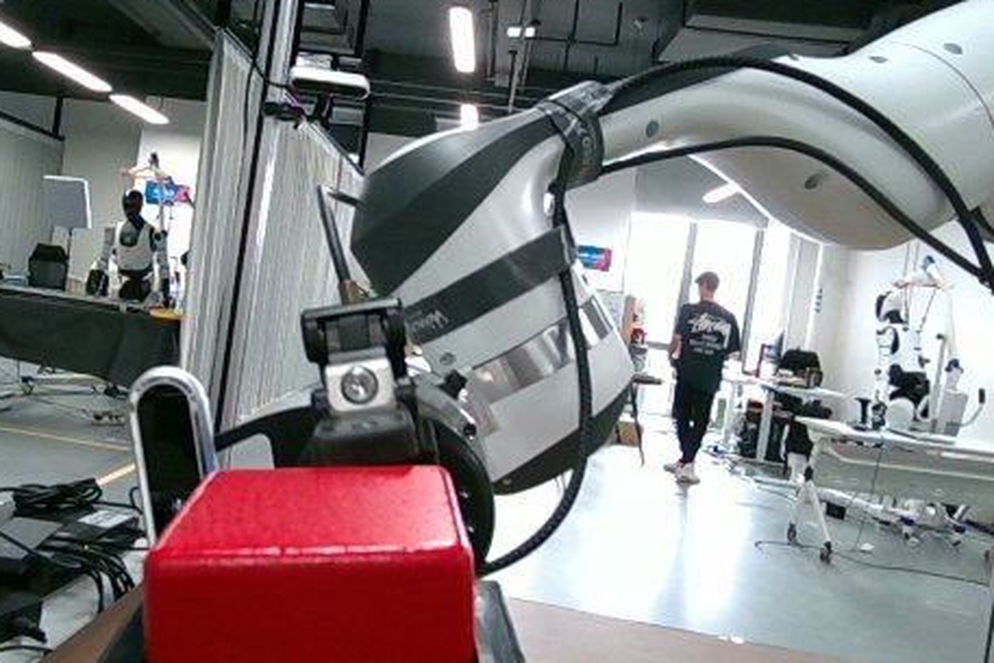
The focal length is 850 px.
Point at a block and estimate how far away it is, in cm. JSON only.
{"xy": [307, 635], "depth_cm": 12.2}
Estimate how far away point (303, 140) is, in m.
1.454
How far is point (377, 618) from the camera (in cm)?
12.3
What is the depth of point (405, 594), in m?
0.123
